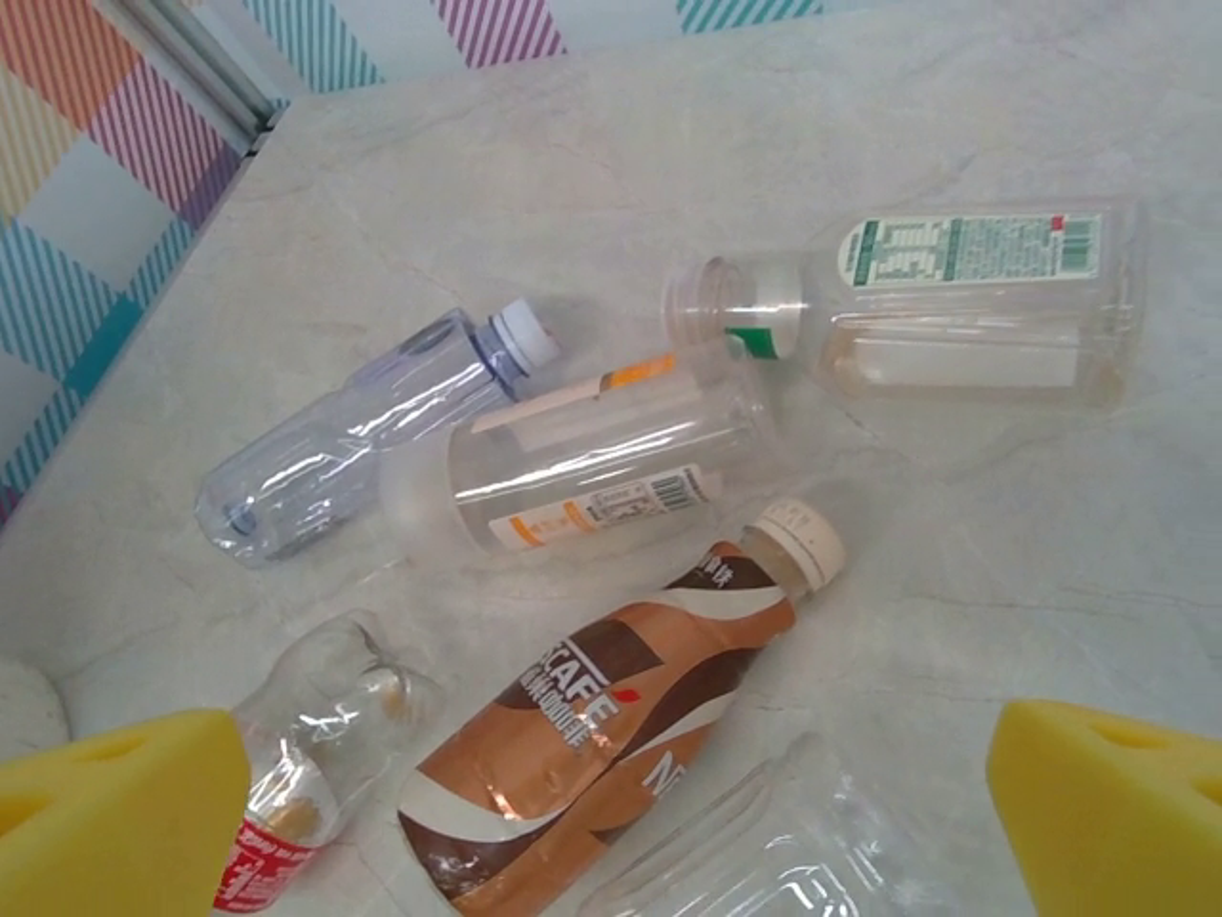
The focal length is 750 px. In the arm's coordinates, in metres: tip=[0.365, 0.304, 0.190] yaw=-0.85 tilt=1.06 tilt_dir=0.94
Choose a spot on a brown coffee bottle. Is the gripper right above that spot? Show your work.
Brown coffee bottle: pixel (608, 713)
Where the gripper would land: (820, 850)
Error right in the image ≈ -0.048 m
Error up in the image ≈ 0.034 m
Image right, in the arm's axes = (cos(yaw), sin(yaw)) = (cos(-0.85), sin(-0.85)) = (0.660, -0.751)
Image up, in the arm's axes = (-sin(yaw), cos(yaw)) = (0.751, 0.660)
Move = error right · image right + error up · image up = -0.048 · (0.660, -0.751) + 0.034 · (0.751, 0.660) = (-0.006, 0.058) m
Target = tip + move = (0.365, 0.304) + (-0.006, 0.058) = (0.359, 0.362) m
Length of the move = √((-0.006)² + 0.058²) = 0.058 m
Lined up (within 0.02 m)? 0.058 ≥ 0.02, so no
